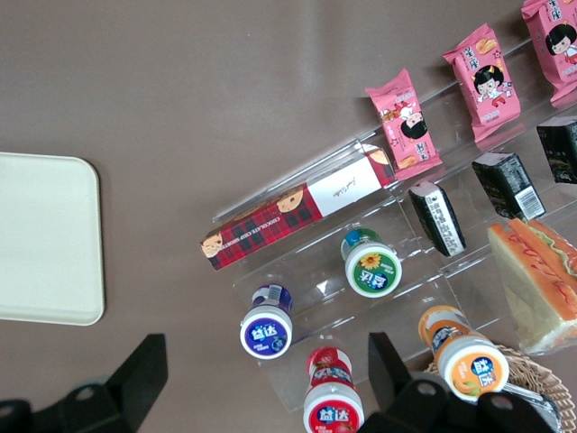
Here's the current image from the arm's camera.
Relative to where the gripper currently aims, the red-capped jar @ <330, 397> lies 0.043 m right and 0.125 m down.
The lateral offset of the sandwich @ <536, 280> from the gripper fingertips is 0.215 m right.
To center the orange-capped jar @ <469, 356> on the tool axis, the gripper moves 0.159 m right and 0.082 m down.
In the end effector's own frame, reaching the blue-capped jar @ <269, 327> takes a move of 0.016 m left, 0.087 m down and 0.196 m forward.
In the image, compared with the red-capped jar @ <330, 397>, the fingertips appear higher.
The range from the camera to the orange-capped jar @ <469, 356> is 0.292 m.
